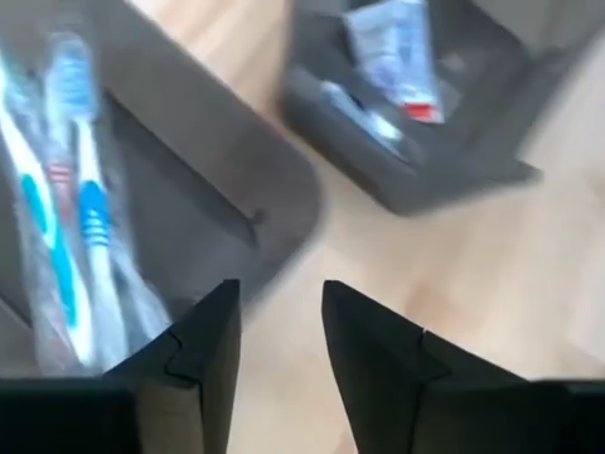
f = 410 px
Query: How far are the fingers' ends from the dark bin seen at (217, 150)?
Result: 119 mm.
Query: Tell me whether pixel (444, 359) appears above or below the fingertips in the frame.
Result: Below.
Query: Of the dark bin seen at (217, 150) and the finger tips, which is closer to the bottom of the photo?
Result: The finger tips.
